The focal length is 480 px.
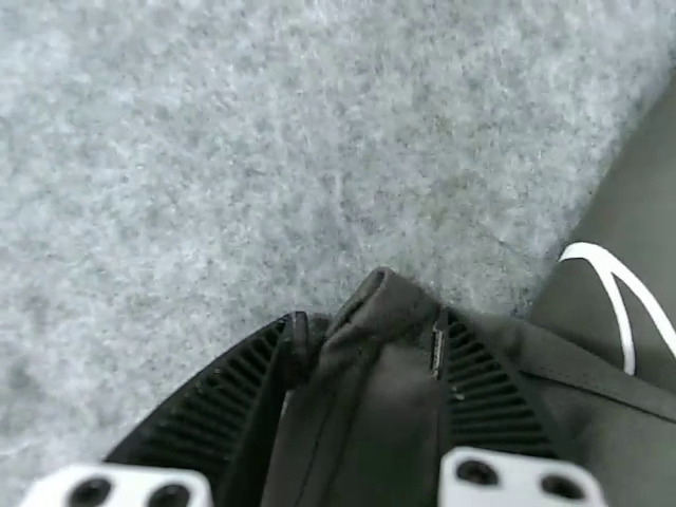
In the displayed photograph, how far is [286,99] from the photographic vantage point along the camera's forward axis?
0.427 ft

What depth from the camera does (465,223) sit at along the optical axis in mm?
140

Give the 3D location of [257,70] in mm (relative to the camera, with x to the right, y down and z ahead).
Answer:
(-18, -48, 129)

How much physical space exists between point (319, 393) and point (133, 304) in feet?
0.180

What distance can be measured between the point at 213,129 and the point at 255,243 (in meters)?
0.032

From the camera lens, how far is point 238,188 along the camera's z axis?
0.427 feet

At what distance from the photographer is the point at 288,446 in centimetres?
12.6

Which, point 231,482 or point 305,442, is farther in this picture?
point 305,442

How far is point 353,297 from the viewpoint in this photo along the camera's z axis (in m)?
0.131

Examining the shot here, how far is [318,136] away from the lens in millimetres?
132

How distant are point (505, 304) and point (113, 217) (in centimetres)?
11.2

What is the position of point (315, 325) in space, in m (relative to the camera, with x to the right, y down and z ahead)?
(-0.003, 0.021, 0.131)

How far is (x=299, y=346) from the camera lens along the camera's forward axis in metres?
0.121

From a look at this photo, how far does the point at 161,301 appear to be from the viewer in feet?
0.426

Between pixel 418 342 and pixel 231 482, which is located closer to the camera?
pixel 231 482

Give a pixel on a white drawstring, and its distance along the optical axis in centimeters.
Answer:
[604,264], 13.1 centimeters
